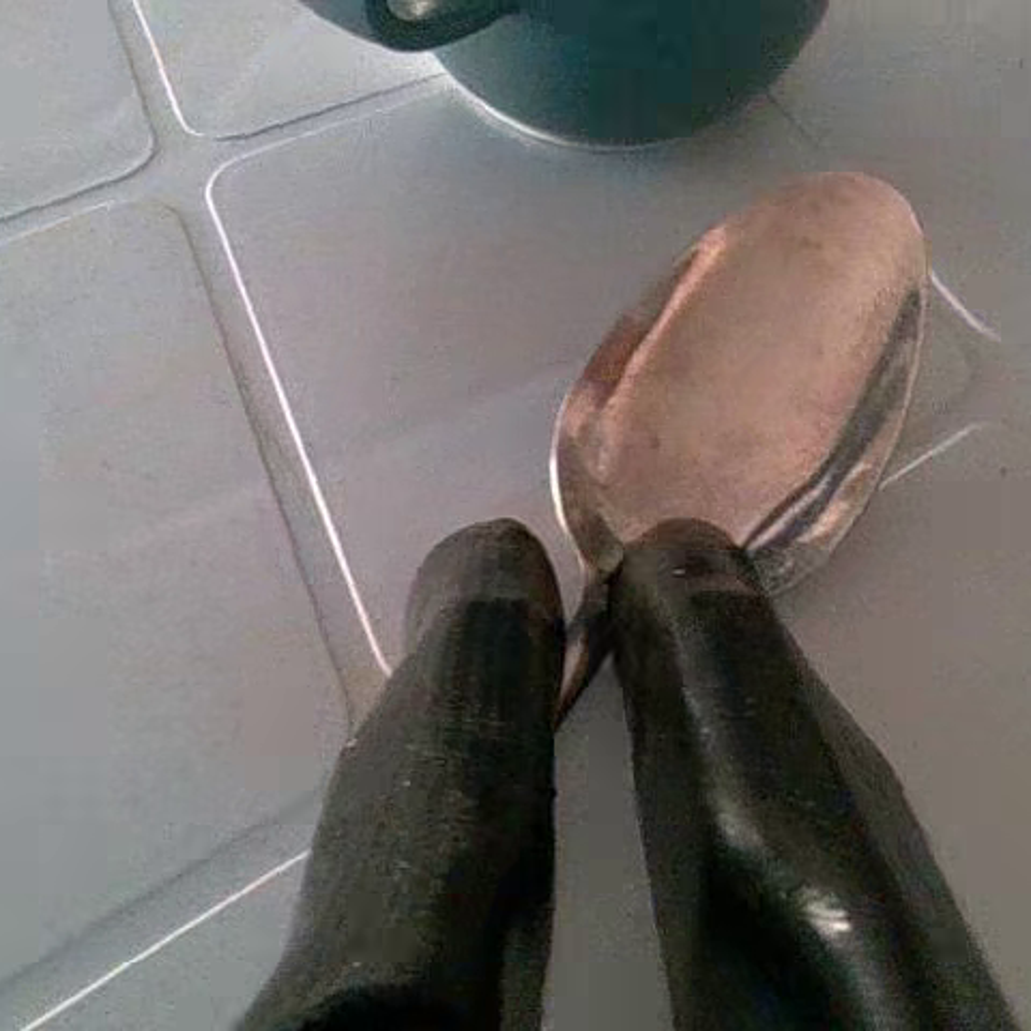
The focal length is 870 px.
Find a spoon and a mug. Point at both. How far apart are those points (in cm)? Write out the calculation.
Spoon: at (742, 402), depth ≈ 11.5 cm
Mug: at (578, 69), depth ≈ 12.5 cm
Offset in the image plane ≈ 5.4 cm
Depth offset = 12.5 − 11.5 = 1.0 cm
Distance = √(offset in the image plane² + depth offset²) = √(5.4² + 1.0²) = 5.5 cm
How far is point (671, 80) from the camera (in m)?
0.126
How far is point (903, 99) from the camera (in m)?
0.160
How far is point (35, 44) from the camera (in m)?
0.158
